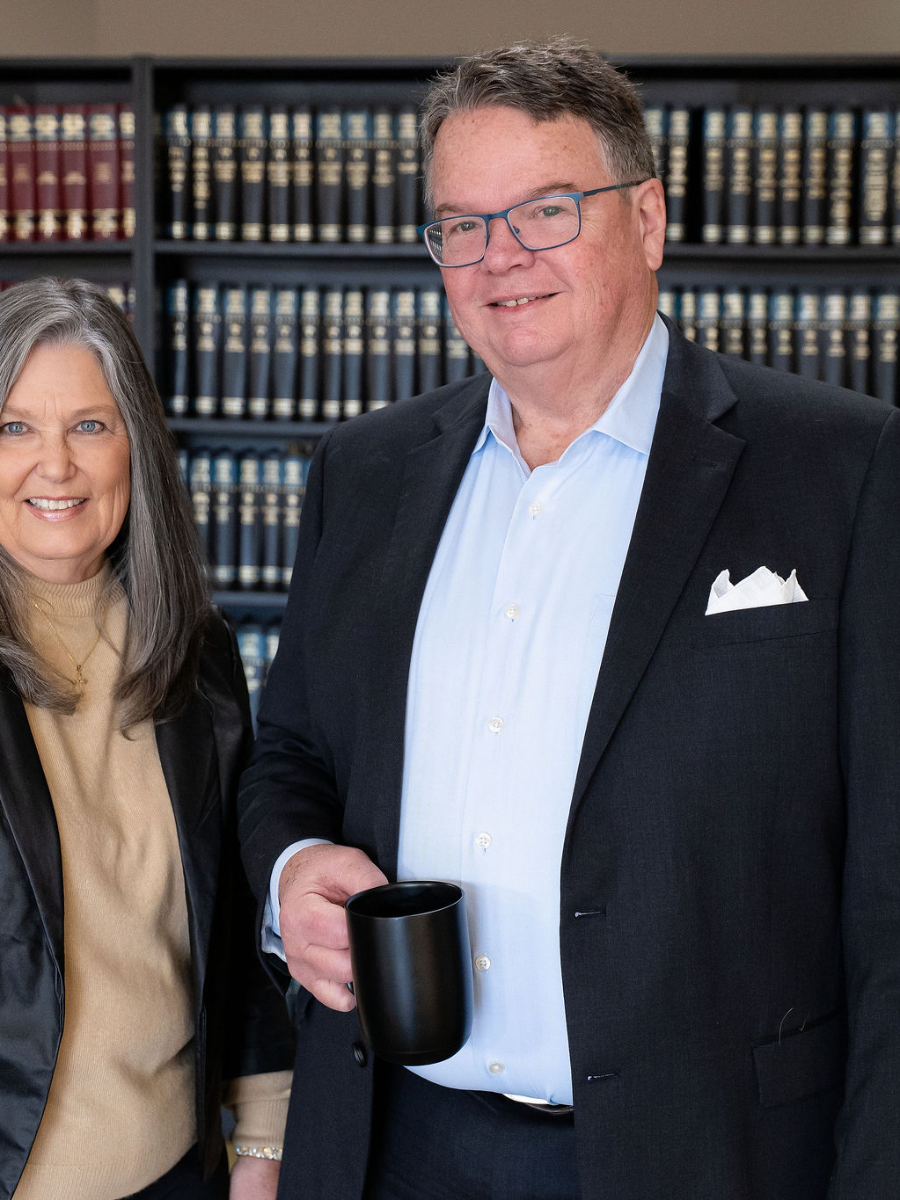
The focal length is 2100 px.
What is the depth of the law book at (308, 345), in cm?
395.5
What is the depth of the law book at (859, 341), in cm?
385.3
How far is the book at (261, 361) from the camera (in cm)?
396.7
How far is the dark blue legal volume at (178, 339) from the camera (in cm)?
400.1
